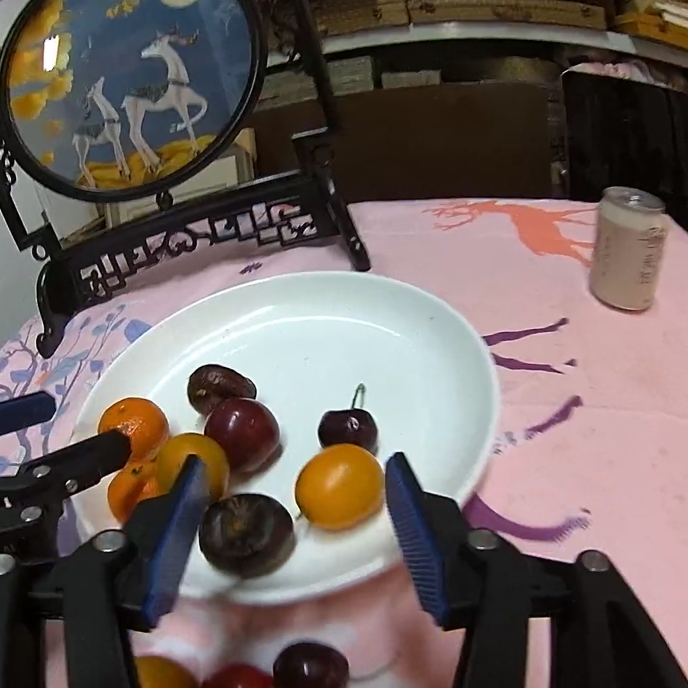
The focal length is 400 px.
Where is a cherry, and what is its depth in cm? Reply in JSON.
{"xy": [347, 428], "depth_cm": 19.3}
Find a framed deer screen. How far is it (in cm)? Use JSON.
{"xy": [135, 85], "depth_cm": 31.6}
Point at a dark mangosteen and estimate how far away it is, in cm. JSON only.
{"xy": [246, 534], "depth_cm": 15.7}
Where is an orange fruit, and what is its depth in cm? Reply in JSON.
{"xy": [339, 485], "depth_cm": 16.1}
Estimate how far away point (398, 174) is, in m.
0.970
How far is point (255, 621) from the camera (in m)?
0.152
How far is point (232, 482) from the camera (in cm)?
21.0
